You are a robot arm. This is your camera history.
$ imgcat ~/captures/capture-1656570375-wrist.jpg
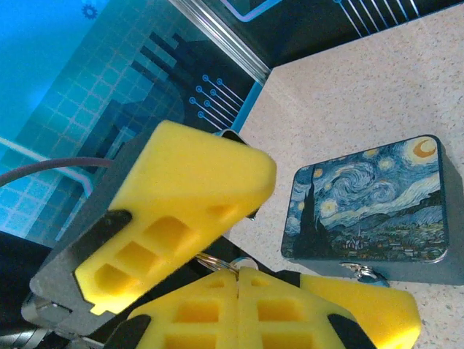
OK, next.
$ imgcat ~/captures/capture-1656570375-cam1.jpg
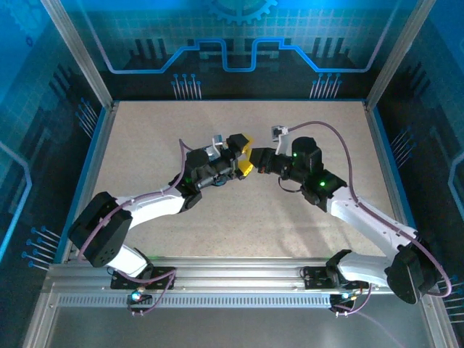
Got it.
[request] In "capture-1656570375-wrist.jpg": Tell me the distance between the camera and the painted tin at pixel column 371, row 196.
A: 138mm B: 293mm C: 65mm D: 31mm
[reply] B
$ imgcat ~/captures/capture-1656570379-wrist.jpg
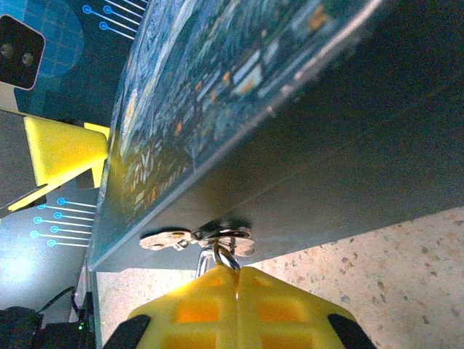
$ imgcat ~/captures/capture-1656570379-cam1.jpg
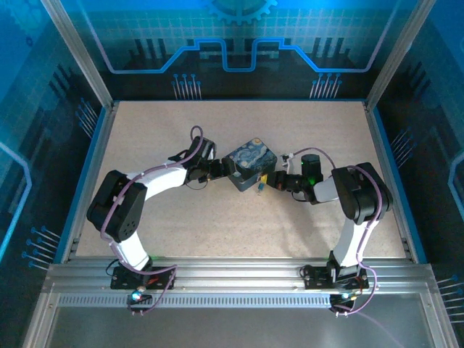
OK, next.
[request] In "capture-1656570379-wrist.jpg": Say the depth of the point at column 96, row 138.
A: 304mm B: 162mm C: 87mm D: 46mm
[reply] B
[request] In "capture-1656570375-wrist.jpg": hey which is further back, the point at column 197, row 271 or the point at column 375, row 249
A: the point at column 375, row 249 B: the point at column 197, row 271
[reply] A
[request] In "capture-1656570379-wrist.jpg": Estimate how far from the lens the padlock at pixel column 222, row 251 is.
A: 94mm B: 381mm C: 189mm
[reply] A
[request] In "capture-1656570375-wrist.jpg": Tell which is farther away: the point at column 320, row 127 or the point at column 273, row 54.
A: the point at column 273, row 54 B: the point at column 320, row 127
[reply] A
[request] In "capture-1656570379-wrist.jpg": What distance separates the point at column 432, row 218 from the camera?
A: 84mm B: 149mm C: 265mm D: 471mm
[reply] A
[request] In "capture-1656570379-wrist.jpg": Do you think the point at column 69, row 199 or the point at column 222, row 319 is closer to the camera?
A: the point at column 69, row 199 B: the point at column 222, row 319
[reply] B
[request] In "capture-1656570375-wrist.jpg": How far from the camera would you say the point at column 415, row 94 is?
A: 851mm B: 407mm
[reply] B
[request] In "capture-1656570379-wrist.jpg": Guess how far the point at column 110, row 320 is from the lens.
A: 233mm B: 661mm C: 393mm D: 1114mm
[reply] C
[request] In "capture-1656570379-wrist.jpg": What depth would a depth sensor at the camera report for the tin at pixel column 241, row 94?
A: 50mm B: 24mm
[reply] A
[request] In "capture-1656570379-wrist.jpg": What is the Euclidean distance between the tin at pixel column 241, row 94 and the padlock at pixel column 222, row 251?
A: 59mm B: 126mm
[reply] A
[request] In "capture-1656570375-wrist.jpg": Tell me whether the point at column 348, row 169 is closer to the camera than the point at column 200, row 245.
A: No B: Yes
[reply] A
